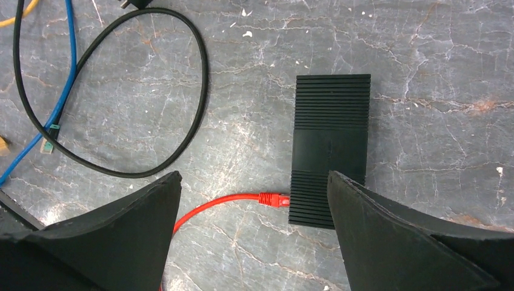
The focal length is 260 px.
Input: In the approach direction, what's the distance between the fingertips and the black ribbed box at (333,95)? Report lengths in inches.
Output: 4 in
Input: lateral offset of the black ribbed box from the gripper fingers? Report lengths in inches.
Output: Right 3 in
Input: Do you know how far the fingertips are from the red plug at (272,199)? Report lengths in inches.
Output: 5 in
